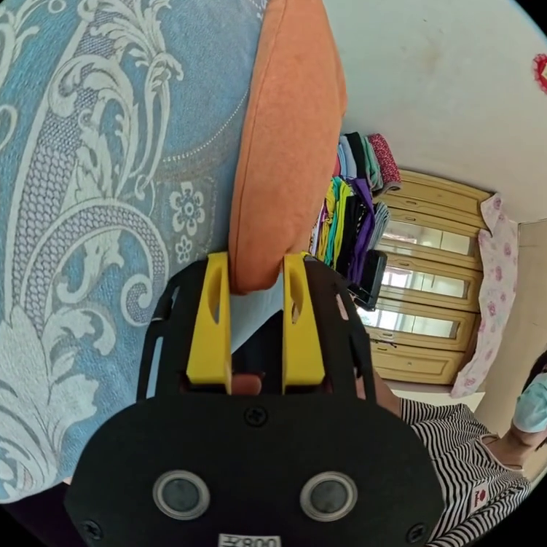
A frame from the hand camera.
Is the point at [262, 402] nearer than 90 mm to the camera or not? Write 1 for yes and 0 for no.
1
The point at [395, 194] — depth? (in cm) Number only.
162.0
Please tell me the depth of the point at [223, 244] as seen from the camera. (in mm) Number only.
202
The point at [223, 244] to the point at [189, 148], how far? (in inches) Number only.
3.9
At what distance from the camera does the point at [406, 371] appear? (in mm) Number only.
1745
